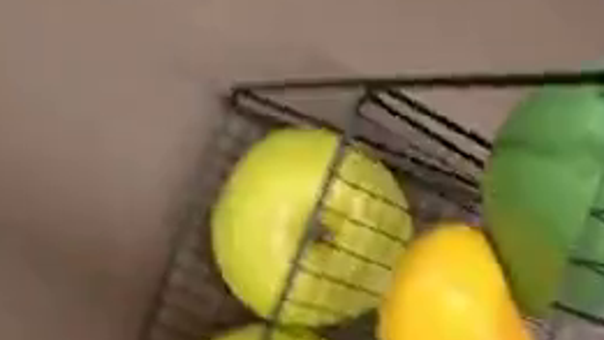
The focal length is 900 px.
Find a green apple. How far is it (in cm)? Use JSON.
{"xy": [348, 244], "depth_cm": 47.6}
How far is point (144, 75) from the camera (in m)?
0.551
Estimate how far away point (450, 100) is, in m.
0.570
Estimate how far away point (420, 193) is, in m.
0.567
